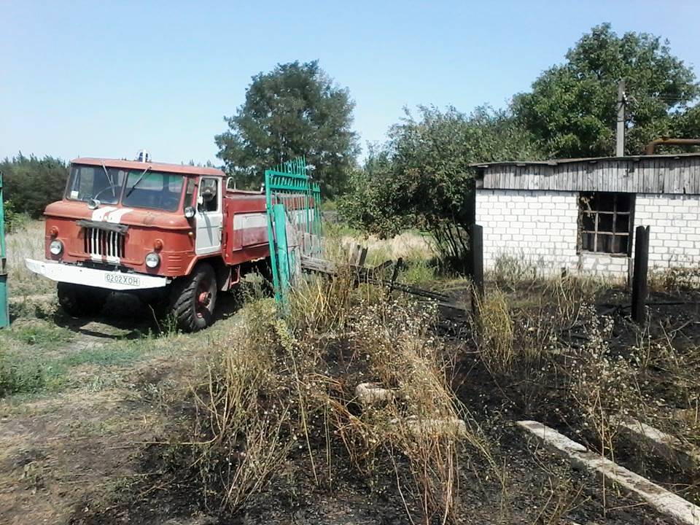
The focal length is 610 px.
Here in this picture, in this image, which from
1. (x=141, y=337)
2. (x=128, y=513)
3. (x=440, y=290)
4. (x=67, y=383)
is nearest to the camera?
(x=128, y=513)

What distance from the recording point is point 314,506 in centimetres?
300

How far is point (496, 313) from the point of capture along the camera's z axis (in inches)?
210

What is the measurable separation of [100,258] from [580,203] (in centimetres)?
810

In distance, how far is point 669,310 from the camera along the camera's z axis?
25.1 feet

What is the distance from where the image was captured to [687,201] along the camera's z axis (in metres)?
10.3

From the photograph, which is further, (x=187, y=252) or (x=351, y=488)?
(x=187, y=252)

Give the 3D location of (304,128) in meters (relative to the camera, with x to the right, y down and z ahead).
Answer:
(-2.90, -8.50, 38.50)

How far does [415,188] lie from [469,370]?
25.6ft

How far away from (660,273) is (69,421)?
9.53 meters

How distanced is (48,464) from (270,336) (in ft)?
6.06

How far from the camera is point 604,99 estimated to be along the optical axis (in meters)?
24.7

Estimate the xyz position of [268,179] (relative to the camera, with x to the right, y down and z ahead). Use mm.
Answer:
(-926, -942, 6898)

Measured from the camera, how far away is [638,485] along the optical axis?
3078 millimetres

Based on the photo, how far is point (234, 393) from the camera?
380cm

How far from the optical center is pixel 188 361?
561 cm

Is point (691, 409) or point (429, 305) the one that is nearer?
point (691, 409)

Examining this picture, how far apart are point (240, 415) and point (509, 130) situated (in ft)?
37.8

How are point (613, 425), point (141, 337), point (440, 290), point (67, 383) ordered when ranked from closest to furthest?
point (613, 425)
point (67, 383)
point (141, 337)
point (440, 290)

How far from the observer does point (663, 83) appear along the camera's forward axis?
30203mm

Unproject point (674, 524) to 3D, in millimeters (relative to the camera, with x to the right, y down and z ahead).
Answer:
(1487, 1200, 2773)

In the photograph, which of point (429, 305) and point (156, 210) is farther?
point (156, 210)

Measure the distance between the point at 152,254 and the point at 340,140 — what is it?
33.1 metres
